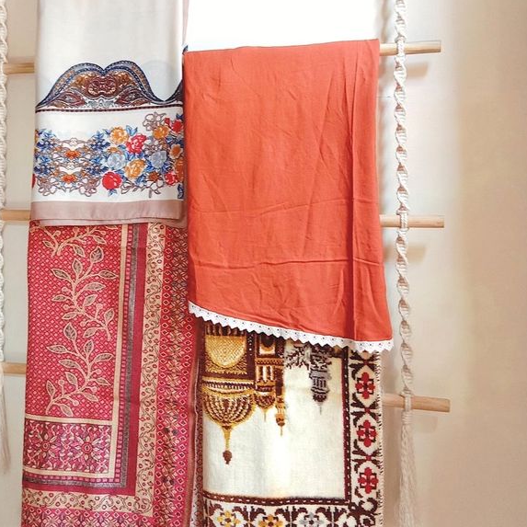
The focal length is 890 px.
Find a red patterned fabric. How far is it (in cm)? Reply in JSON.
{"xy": [108, 378], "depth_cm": 174.7}
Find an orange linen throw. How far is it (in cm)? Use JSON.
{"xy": [286, 192], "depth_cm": 165.7}
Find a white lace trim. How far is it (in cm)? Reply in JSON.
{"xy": [288, 333], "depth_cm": 163.7}
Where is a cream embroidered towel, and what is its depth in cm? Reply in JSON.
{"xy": [108, 64], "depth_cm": 176.9}
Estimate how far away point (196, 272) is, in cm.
166.5
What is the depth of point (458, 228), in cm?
170.4
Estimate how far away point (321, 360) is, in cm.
166.6
